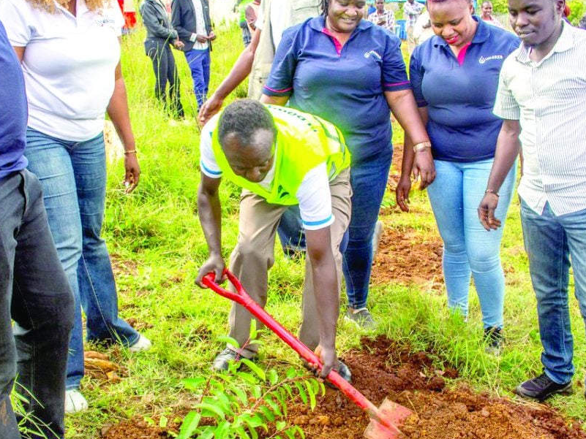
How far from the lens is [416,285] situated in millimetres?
4431

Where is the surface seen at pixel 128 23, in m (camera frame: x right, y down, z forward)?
(-2.67, -3.18, 10.45)

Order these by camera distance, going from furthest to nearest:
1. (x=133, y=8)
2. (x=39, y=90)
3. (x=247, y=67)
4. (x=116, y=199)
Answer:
(x=133, y=8), (x=116, y=199), (x=247, y=67), (x=39, y=90)

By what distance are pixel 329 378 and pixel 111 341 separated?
1282mm

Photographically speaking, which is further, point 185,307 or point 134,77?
point 134,77

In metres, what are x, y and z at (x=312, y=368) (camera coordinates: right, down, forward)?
(0.08, 0.62, 2.70)

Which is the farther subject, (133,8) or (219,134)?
(133,8)

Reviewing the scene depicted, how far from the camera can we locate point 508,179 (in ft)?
10.9

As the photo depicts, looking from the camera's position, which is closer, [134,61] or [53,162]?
[53,162]

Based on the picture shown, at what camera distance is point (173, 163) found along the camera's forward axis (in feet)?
18.5

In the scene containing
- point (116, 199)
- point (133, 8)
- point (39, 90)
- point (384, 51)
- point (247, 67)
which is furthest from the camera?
point (133, 8)

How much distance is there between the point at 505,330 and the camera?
378 cm

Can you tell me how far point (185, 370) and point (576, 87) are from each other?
7.16 ft

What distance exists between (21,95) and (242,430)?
1323 millimetres

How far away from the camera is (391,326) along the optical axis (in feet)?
11.9

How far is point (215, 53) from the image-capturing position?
1109 centimetres

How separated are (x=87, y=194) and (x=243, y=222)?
72cm

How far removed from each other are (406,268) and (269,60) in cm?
184

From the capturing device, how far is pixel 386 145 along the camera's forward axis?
351 centimetres

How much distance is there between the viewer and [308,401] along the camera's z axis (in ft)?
9.70

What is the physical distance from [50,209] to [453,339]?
2124 mm

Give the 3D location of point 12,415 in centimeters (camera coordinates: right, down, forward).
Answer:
(-84, 59, 190)

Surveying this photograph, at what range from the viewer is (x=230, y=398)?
9.39 feet
